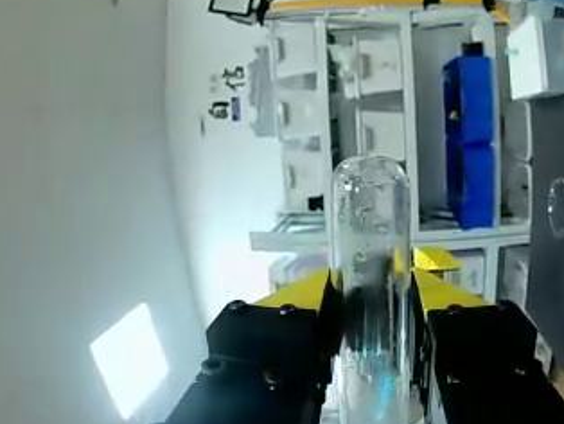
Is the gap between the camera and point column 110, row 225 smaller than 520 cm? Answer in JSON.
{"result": true}

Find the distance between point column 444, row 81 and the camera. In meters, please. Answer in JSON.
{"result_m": 1.996}

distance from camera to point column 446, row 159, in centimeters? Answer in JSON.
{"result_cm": 215.5}

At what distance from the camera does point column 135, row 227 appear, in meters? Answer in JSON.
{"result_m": 2.402}

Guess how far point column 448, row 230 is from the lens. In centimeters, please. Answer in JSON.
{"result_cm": 177.6}

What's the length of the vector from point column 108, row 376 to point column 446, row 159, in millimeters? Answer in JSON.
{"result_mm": 2486}

